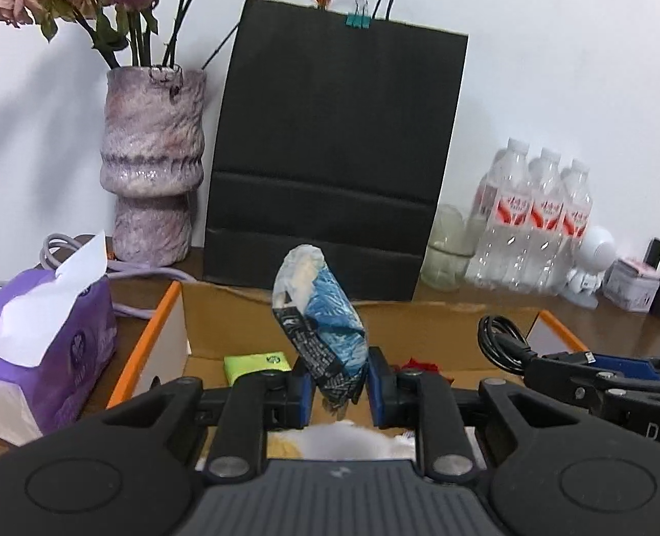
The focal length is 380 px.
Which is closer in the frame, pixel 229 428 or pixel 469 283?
pixel 229 428

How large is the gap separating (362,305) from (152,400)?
0.228 m

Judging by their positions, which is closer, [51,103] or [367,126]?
[367,126]

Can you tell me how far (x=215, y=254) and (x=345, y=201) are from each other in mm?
157

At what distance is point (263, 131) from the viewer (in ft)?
1.252

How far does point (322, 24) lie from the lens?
1.151 feet

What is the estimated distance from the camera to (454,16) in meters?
0.428

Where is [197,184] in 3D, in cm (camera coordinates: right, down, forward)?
(-15.9, -10.0, 43.1)

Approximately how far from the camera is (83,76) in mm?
431

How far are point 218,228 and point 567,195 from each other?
504 mm

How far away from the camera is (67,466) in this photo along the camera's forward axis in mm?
49

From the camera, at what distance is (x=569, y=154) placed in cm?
51.4

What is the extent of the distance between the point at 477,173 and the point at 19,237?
2.579ft

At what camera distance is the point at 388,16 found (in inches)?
16.61

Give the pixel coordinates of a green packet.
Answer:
(256, 366)

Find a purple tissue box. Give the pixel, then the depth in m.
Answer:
[33, 353], 0.152 m

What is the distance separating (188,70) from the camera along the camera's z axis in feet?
1.182

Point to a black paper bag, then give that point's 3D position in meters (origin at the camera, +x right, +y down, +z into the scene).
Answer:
(330, 159), at (0.000, -0.117, 0.399)

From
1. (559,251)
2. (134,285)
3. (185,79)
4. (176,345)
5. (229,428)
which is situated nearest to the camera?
(229,428)

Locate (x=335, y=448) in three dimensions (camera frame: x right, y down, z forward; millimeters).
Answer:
(2, 94, 184)

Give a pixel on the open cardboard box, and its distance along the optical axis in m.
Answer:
[222, 322], 0.293 m
